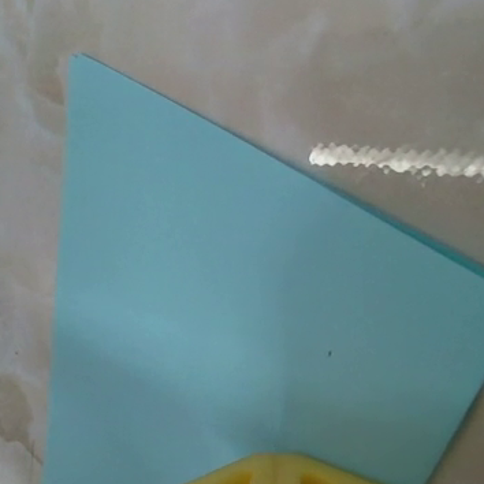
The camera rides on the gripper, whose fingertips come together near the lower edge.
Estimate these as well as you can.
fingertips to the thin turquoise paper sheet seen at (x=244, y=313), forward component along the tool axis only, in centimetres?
Around 1.1 cm forward.
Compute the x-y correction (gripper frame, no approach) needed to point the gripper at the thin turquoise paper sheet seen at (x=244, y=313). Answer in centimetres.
It's 0.6 cm left and 2.7 cm up in the gripper's frame.
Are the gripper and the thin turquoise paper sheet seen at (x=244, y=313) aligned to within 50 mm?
yes
